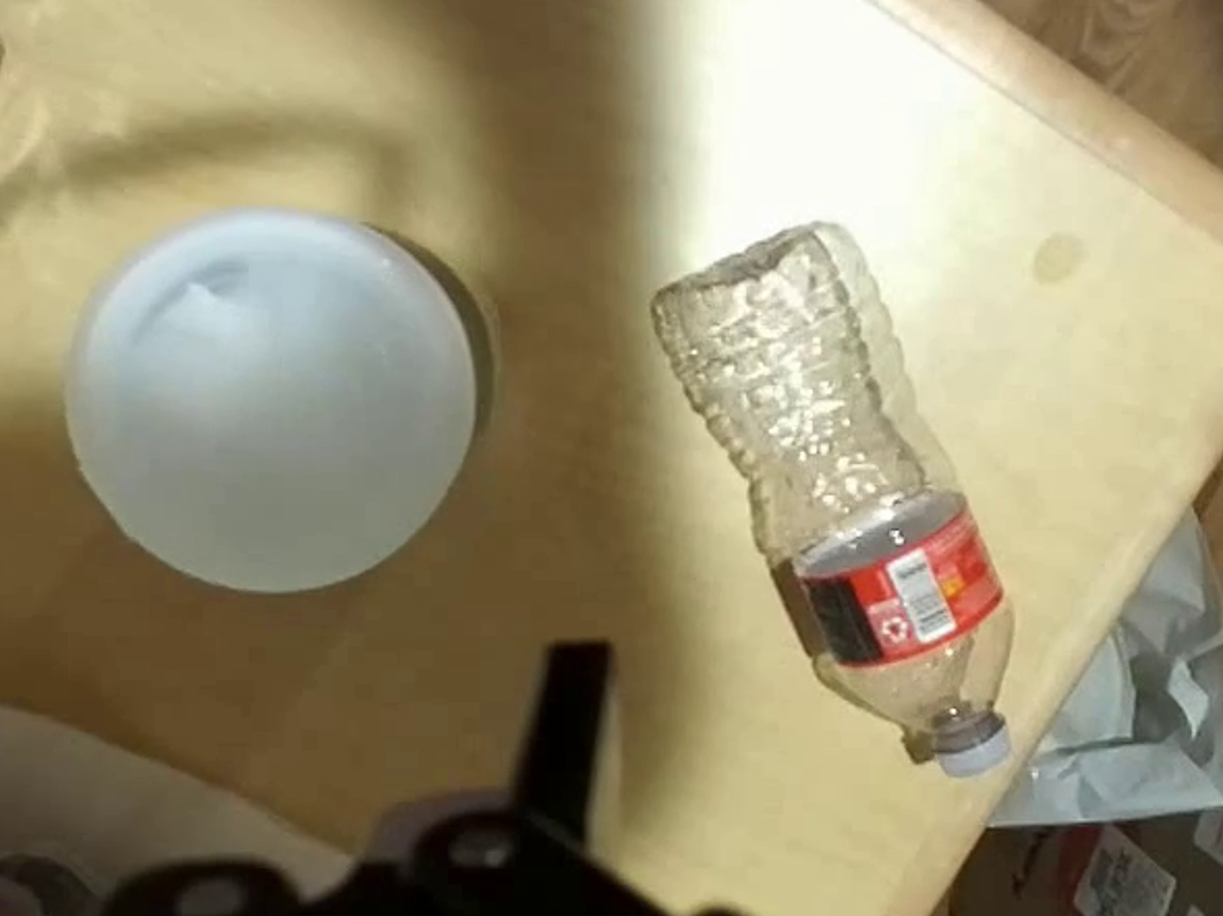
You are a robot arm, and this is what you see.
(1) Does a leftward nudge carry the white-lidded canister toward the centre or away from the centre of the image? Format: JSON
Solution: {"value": "away from the centre"}
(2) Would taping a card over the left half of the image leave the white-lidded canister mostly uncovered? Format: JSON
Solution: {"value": "no"}
